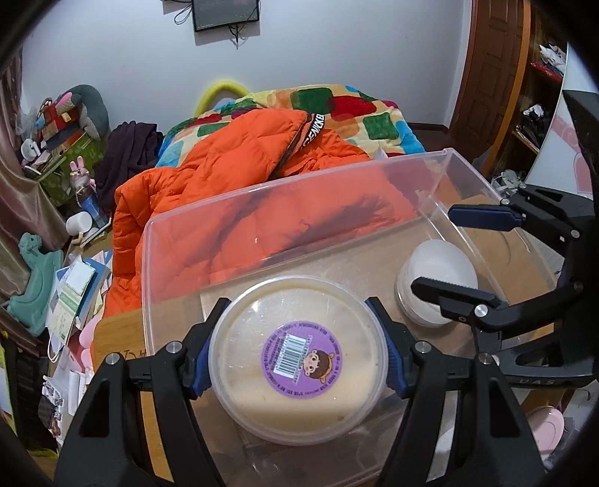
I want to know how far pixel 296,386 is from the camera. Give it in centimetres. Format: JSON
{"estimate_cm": 6.8}
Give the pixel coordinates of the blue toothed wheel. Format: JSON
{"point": null}
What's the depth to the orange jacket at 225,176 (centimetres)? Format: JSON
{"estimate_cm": 22.7}
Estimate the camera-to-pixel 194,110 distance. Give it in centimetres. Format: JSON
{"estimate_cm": 128.7}
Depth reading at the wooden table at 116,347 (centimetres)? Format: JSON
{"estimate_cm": 13.5}
